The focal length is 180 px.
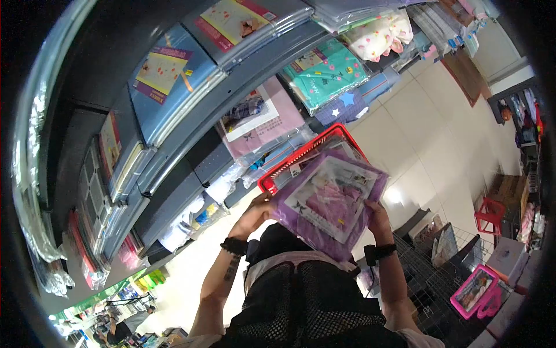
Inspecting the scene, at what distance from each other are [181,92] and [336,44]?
0.62 m

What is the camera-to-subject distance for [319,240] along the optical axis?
0.45m

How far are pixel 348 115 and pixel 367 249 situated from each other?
0.67 m

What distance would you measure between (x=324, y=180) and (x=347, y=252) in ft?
0.80

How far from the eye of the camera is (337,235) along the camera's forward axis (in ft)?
1.49

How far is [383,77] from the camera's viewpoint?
0.96m

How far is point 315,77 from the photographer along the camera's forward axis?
560 mm

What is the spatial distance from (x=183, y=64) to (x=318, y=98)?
1.466 feet

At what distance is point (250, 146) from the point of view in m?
0.63

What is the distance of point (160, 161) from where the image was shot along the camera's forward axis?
1.202ft

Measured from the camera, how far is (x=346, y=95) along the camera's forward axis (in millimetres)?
795

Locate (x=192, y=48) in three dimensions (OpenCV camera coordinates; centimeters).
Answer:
(-20.0, -28.5, 29.0)

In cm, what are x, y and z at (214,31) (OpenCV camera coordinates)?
(-14.9, -32.0, 28.2)

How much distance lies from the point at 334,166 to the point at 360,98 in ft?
1.65

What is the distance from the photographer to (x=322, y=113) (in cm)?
87.1

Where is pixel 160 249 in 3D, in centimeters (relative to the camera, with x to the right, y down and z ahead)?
(-103.8, 64.3, 117.8)

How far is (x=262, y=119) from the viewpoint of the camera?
2.020 feet
